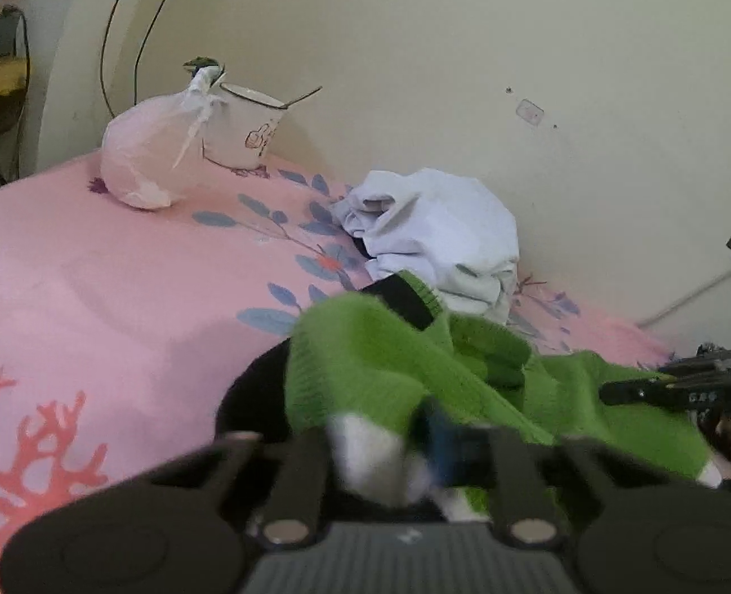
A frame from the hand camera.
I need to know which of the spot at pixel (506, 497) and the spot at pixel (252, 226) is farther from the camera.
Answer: The spot at pixel (252, 226).
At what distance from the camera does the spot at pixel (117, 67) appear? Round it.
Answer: 48 cm.
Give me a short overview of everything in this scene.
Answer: A pink patterned sheet covers a surface like a bed, set against a pale wall. Green, black and white clothes are piled on it, with a tied plastic bag and a white cup or bucket farther back. Dark gripper parts show along the bottom, and another dark device is at the right edge.
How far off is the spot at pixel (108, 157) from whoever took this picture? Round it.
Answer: 28 cm.
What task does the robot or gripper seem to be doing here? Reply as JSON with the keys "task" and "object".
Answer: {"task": "handling or folding clothing on a bed", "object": "green knitted garment"}
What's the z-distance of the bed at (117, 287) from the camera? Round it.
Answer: 24 cm.
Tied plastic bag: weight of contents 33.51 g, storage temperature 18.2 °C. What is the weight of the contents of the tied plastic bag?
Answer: 33.51 g
